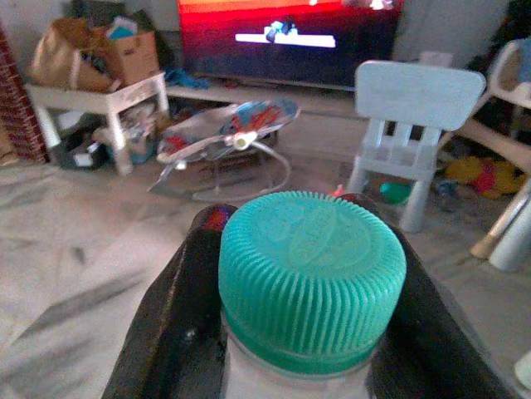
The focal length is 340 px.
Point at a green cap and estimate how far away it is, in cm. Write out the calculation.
Position in the image: (312, 266)
Endpoints: (221, 253), (392, 311)
Apparent size = sqrt((392 - 221)^2 + (311 - 253)^2) = 181 px
Real size: about 3.3 cm
Depth = focal length * real size / apparent size = 340 * 3.3 / 181 = 6.2 cm
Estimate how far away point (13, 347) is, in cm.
92.2
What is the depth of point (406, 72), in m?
1.024
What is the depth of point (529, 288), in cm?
108.5
